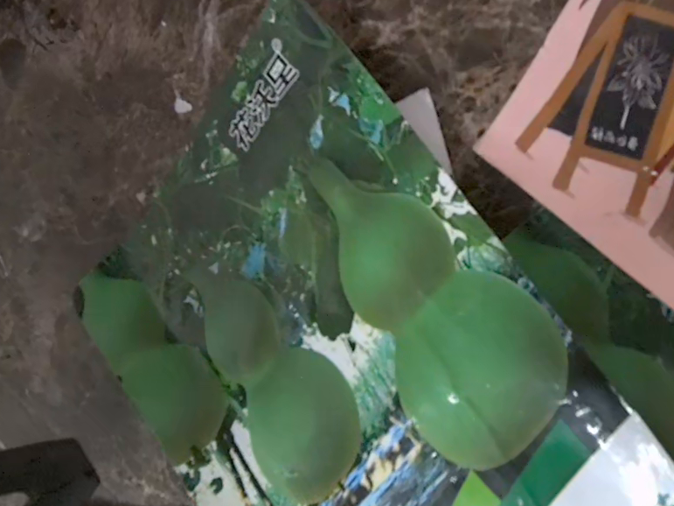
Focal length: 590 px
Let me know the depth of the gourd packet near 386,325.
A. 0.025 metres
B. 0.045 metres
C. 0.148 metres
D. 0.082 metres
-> C
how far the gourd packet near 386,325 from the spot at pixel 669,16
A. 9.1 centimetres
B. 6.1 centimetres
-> A
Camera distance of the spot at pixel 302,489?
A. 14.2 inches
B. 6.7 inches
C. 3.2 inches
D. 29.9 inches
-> B
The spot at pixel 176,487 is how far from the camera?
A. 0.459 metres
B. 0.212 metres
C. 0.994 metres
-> B
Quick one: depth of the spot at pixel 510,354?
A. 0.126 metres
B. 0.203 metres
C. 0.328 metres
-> A
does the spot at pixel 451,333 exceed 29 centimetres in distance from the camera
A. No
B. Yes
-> A
